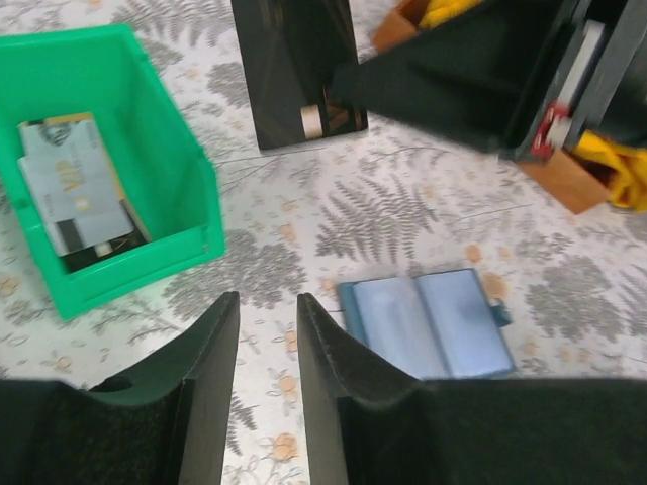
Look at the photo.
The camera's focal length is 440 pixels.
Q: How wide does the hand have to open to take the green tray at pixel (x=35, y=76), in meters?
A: 0.117 m
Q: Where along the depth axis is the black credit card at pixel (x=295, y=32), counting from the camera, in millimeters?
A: 197 mm
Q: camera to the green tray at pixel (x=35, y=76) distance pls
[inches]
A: 12.0 in
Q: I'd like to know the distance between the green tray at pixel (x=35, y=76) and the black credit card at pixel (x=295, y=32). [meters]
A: 0.210 m
